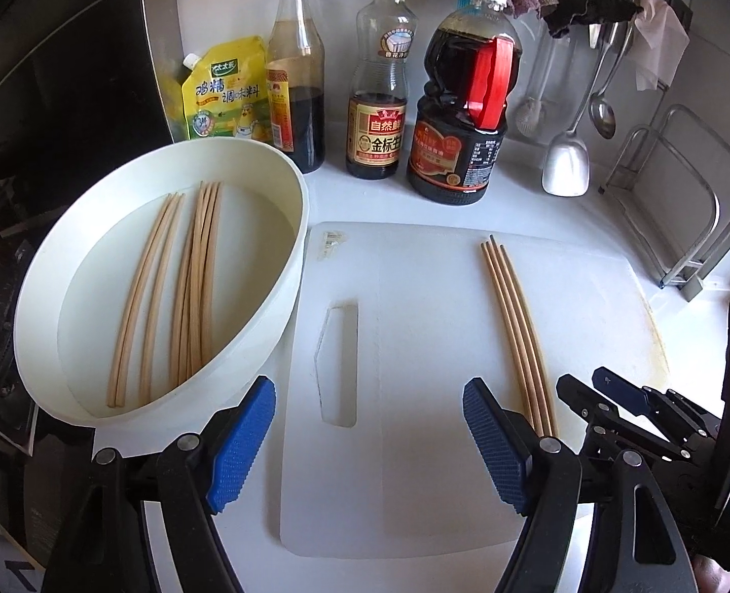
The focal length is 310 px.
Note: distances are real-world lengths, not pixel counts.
From pixel <516, 521> to pixel <109, 290> it is 38 cm.
The z-distance from the camera to pixel <212, 155> is 27 cm.
Straight-line distance, pixel <212, 155> to pixel <291, 139>: 9 cm.
Pixel <584, 359> lies at a distance from pixel <211, 488> of about 28 cm.
The camera's distance to pixel <211, 488> comes out to 6 cm.
Pixel <539, 199> is farther from the camera than pixel <291, 139> by 5 cm.
The estimated depth of pixel <109, 290> from the camera is 22 cm.
